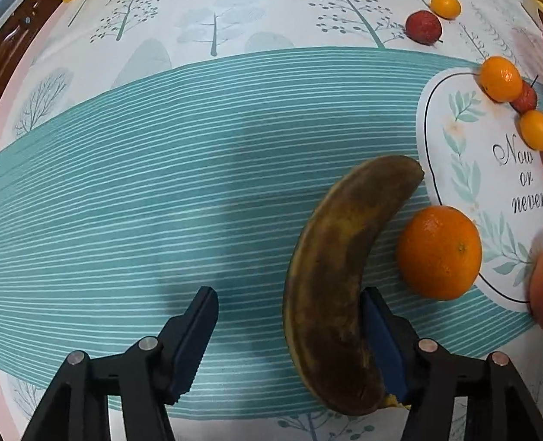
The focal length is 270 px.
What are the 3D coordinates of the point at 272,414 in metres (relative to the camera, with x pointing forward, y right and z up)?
(0.113, -0.001, -0.102)

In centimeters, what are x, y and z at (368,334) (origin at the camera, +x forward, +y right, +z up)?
(9.5, 3.9, -4.6)

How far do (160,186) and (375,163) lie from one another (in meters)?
0.12

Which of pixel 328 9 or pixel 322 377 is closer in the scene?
pixel 322 377

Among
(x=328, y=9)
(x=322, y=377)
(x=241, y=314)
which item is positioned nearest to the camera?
(x=322, y=377)

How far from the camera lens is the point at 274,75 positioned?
156 millimetres

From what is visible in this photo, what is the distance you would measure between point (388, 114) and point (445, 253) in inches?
3.80

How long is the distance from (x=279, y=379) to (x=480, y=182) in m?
0.17

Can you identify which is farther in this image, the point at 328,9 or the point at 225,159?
the point at 328,9

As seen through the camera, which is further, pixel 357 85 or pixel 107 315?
pixel 357 85

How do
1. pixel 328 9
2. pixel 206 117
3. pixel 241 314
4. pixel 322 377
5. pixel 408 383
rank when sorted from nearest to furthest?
1. pixel 408 383
2. pixel 322 377
3. pixel 241 314
4. pixel 206 117
5. pixel 328 9

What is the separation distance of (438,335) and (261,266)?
0.11m

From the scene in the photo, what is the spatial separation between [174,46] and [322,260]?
196 mm

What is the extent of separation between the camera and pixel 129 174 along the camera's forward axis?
0.15 metres

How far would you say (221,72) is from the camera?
0.16m

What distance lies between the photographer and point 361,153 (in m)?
0.14

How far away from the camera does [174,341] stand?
0.242ft

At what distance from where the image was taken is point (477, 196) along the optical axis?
13.2 centimetres

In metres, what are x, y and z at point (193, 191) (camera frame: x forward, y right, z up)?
(0.141, -0.043, 0.016)

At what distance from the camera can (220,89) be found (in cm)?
15.6

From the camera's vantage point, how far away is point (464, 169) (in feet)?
0.45

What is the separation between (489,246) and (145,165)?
0.22m

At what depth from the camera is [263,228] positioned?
0.14 metres
